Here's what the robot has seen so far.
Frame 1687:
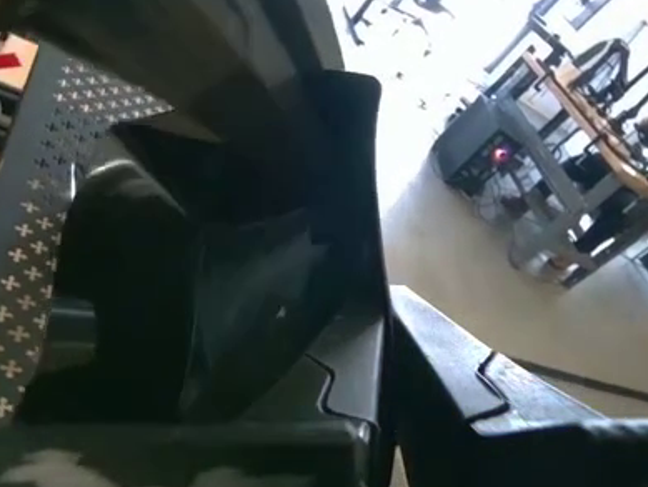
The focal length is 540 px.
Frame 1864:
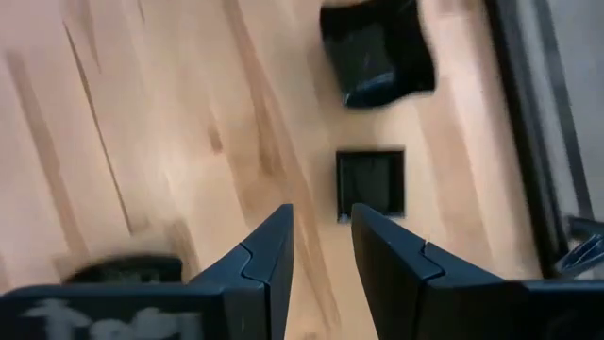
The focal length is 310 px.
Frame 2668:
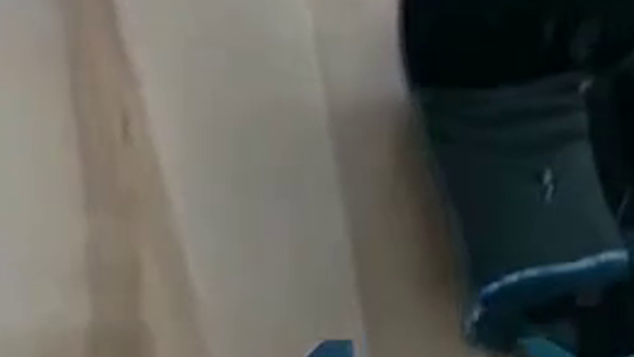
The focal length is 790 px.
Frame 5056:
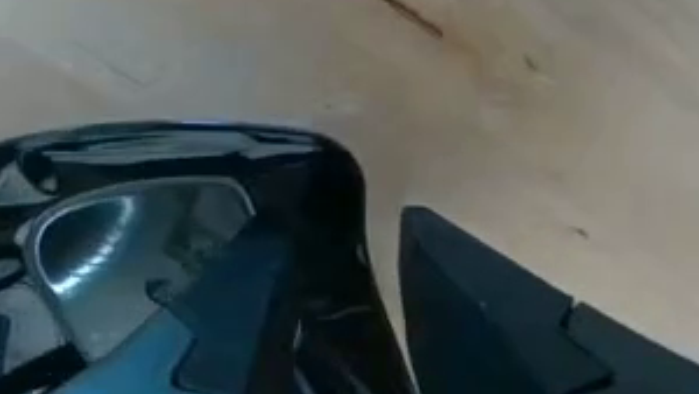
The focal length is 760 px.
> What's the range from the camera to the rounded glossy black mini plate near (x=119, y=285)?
The estimated depth of the rounded glossy black mini plate near (x=119, y=285) from the camera is 0.10 meters.
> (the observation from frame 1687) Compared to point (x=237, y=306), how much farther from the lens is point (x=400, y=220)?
The extra depth of point (x=400, y=220) over point (x=237, y=306) is 2.61 meters.
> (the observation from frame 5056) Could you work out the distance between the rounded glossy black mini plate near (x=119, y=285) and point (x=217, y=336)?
The rounded glossy black mini plate near (x=119, y=285) and point (x=217, y=336) are 0.04 meters apart.
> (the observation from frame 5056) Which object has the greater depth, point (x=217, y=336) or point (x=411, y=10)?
Between point (x=217, y=336) and point (x=411, y=10), the object deeper in the scene is point (x=411, y=10).
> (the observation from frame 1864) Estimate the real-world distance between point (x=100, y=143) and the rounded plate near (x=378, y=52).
Point (x=100, y=143) and the rounded plate near (x=378, y=52) sit about 0.24 meters from each other.
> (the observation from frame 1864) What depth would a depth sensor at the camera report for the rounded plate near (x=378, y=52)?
The range from the camera to the rounded plate near (x=378, y=52) is 0.27 meters.
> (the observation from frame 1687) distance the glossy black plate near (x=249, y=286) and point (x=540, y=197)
A straight line from the glossy black plate near (x=249, y=286) to point (x=540, y=197) would be 3.68 meters long.
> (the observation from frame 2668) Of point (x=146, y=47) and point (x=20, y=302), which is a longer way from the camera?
Depth comparison of point (x=146, y=47) and point (x=20, y=302): the farther is point (x=146, y=47).
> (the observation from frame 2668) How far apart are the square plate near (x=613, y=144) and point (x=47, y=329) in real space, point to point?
A string stretched from the square plate near (x=613, y=144) to point (x=47, y=329) would measure 0.14 meters.
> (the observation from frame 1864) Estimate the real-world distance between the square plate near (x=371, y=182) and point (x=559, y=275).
The vector from the square plate near (x=371, y=182) to point (x=559, y=275) has a length of 0.20 meters.
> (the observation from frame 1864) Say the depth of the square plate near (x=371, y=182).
Along the camera's viewing axis, the square plate near (x=371, y=182) is 0.26 meters out.
